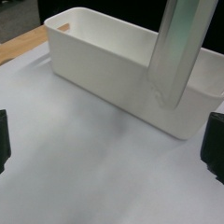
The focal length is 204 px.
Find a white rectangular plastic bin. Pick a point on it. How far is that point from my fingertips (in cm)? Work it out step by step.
Where the fingertips would meet: at (104, 125), depth ≈ 11.4 cm
White rectangular plastic bin: at (113, 70), depth ≈ 28.3 cm
Ahead = object depth - fingertip depth = 28.3 - 11.4 = 16.9 cm
Right of the fingertips ≈ 2.7 cm
Down from the fingertips ≈ -6.6 cm
Straight-line distance = √(ahead² + right² + down²) = √(16.9² + 2.7² + (-6.6)²) = 18.3 cm
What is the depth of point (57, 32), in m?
0.303
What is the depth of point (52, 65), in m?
0.367
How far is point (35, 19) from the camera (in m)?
2.019
